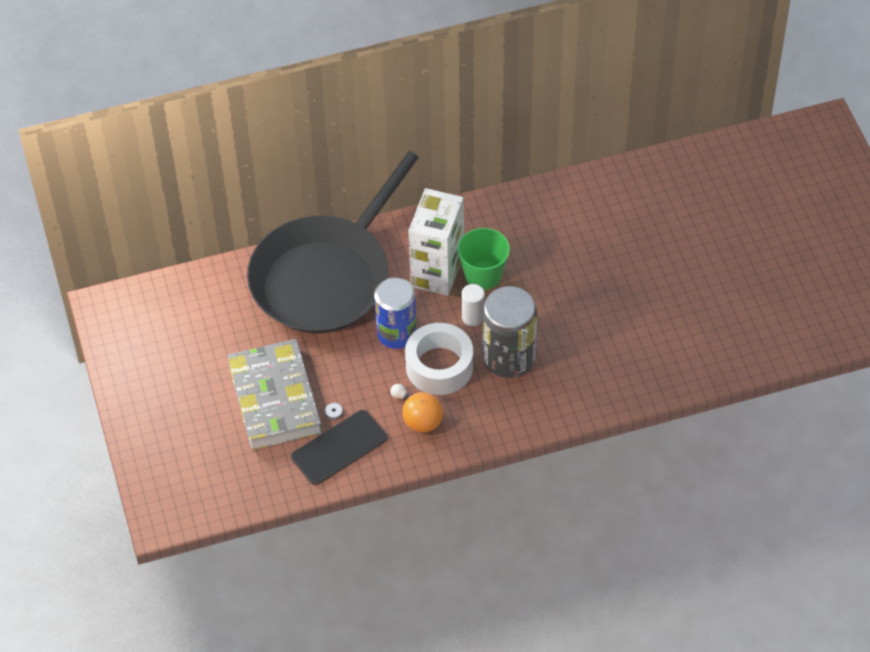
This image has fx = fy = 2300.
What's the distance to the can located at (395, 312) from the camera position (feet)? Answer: 12.3 feet
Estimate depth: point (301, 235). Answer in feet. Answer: 13.0 feet
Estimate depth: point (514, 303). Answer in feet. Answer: 12.2 feet
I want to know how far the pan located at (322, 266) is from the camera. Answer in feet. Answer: 12.9 feet
